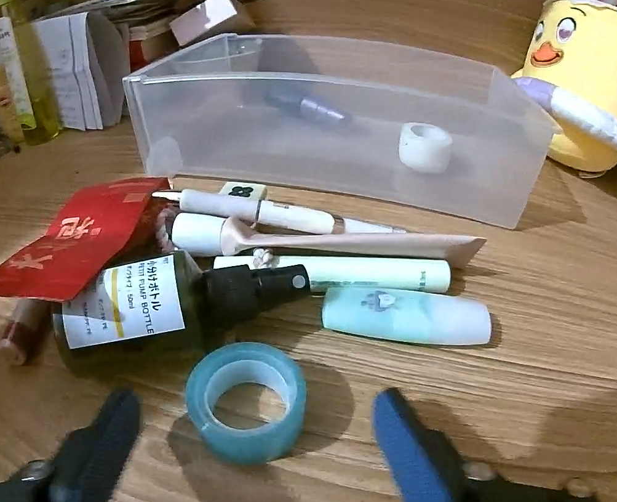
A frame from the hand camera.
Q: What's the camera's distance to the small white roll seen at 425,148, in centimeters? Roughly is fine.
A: 20
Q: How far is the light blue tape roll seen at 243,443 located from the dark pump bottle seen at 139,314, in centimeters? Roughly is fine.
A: 5
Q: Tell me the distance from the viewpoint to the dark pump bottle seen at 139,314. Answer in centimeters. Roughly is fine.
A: 11
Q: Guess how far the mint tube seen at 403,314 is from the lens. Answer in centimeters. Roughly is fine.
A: 15
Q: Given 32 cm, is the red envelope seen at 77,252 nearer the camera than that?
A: Yes
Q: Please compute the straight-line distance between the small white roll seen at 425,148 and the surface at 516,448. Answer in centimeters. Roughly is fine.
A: 16
